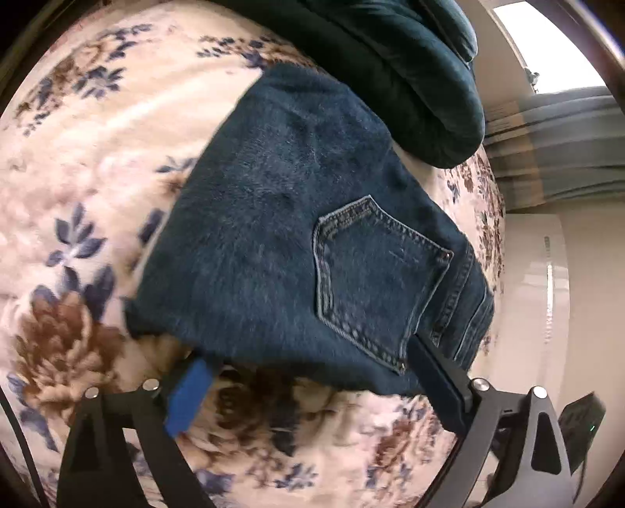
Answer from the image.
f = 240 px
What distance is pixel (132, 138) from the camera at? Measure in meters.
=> 0.15 meters.
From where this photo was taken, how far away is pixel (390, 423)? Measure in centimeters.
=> 35 centimeters.
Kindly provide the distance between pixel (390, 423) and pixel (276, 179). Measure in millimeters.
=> 436 millimeters.
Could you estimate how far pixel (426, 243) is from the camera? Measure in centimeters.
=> 17 centimeters.
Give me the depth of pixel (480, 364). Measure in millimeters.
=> 687 millimeters.
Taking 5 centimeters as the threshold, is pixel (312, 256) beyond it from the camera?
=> Yes.
